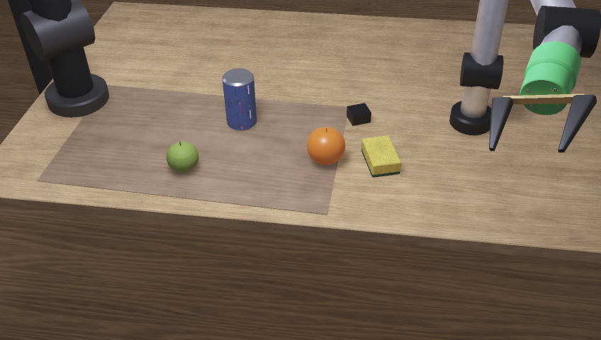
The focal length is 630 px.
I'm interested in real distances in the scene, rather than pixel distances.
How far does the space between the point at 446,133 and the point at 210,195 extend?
52.5 centimetres

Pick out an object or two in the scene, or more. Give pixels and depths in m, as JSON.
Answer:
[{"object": "block", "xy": [358, 114], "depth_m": 1.370}, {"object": "can", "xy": [239, 98], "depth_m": 1.315}, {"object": "sponge", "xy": [380, 156], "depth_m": 1.255}]

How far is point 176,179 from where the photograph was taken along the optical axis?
1256 mm

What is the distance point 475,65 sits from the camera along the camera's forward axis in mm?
1267

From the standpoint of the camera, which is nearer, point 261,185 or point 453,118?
point 261,185

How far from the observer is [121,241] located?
7.572ft

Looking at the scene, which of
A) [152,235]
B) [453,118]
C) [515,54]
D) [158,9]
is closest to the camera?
[453,118]

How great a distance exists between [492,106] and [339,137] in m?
0.445

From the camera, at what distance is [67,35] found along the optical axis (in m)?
1.312

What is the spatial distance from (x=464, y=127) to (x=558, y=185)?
22.5 cm

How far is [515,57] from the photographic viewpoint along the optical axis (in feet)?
5.231

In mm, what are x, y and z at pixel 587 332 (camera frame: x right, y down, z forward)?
(905, 512, 1992)

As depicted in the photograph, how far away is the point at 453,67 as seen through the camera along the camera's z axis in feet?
5.125

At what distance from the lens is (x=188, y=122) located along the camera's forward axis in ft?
4.588

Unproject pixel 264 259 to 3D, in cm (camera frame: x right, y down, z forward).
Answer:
(-12.6, 31.6, 223.4)

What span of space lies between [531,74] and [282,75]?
80.1 cm

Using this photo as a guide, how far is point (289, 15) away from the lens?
69.92 inches

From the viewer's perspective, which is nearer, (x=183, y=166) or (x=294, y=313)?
(x=183, y=166)
